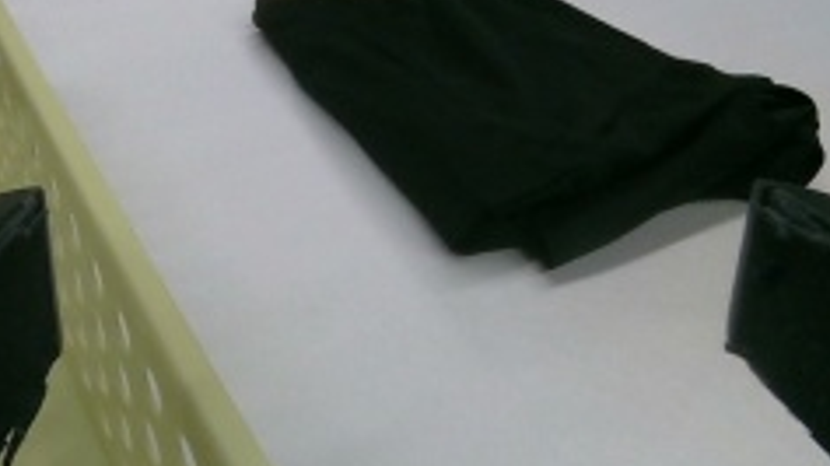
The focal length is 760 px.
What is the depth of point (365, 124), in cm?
30.0
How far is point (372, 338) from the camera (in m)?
0.23
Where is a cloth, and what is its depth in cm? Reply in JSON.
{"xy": [523, 103], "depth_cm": 32.6}
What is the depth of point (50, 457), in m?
0.19
